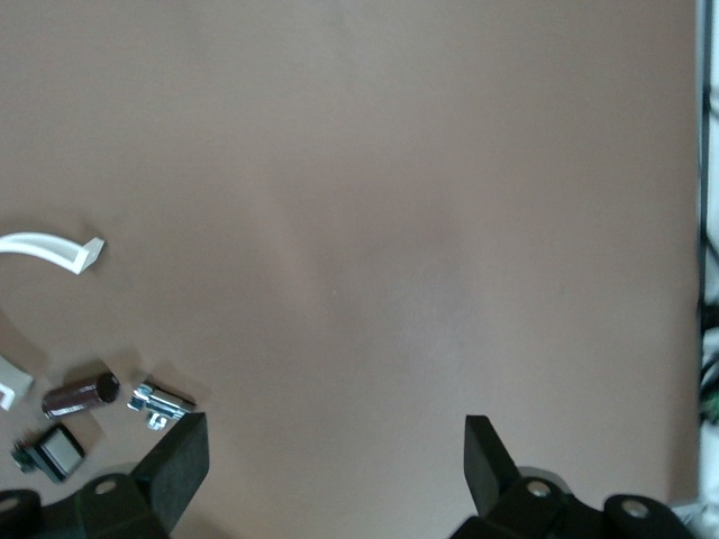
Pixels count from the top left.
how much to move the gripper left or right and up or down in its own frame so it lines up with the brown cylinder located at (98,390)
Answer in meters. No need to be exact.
0.24m left, 0.07m down
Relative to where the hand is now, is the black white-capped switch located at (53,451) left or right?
left
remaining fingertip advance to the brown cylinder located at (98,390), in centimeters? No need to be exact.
around 23cm
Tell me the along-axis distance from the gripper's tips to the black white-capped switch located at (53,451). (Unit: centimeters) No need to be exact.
around 26cm
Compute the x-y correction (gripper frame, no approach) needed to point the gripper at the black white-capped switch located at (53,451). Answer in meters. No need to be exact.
0.30m left, 0.14m down
